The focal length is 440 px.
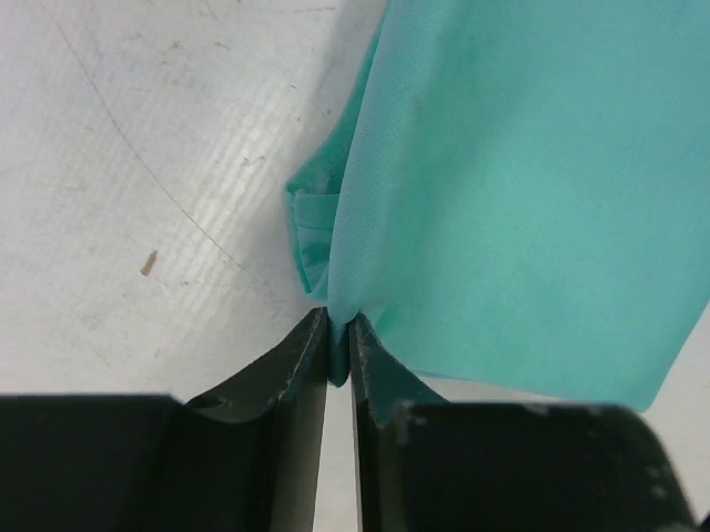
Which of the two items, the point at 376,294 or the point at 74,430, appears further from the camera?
the point at 376,294

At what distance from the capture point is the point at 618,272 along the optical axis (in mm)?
208

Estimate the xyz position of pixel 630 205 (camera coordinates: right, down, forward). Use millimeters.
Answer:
(129, -30, 201)

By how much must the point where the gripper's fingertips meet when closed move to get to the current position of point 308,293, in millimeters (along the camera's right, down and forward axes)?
(-15, -7, 48)

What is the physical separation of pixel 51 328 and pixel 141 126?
0.10 meters

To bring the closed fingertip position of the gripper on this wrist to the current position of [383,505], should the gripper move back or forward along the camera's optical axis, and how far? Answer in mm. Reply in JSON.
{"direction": "back", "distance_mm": 99}

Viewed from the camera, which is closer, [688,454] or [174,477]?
[174,477]

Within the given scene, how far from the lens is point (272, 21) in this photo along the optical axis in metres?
0.17

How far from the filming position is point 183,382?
0.675 ft

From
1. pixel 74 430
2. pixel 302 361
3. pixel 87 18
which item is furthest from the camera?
pixel 87 18

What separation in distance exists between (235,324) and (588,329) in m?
0.17

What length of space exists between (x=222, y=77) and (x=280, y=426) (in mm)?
155

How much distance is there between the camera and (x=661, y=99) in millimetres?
190

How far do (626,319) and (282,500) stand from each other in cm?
20.4

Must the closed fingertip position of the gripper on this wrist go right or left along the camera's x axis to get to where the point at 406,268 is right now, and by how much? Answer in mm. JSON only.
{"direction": "right", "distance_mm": 27}

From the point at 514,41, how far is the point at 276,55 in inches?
3.83

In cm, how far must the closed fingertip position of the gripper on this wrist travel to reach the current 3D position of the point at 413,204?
5.6

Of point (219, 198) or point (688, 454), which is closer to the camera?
point (219, 198)

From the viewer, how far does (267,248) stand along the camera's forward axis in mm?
195

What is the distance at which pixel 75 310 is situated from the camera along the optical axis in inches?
7.58

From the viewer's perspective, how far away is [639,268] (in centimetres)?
20.9

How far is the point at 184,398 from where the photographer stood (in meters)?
0.21

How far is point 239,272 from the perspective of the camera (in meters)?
0.20

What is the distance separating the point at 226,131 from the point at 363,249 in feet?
0.28

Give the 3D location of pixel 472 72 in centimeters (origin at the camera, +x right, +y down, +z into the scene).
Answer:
(4.8, -8.0, 17.4)

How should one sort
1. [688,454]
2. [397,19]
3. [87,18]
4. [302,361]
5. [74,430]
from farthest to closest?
[688,454], [87,18], [397,19], [302,361], [74,430]

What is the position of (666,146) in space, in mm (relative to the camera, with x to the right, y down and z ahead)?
(142, -56, 196)
